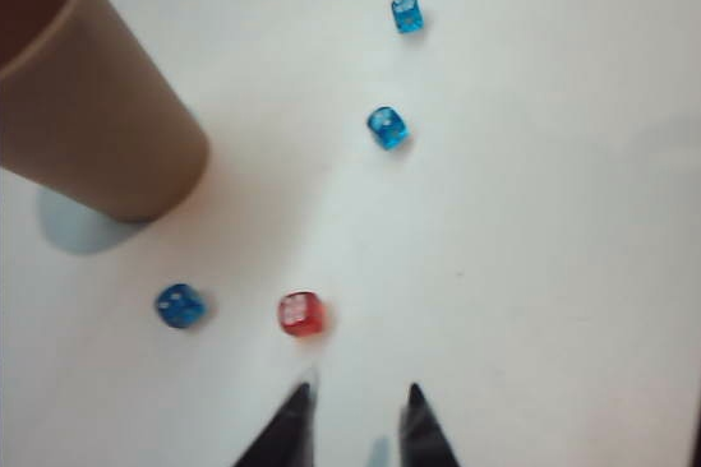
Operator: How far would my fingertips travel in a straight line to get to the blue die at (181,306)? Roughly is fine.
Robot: About 13 cm straight-line.
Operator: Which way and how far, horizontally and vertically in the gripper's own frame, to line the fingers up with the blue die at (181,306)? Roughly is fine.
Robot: Move 7 cm left and 6 cm down.
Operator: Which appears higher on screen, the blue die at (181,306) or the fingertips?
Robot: In the frame, the blue die at (181,306) appears higher than the fingertips.
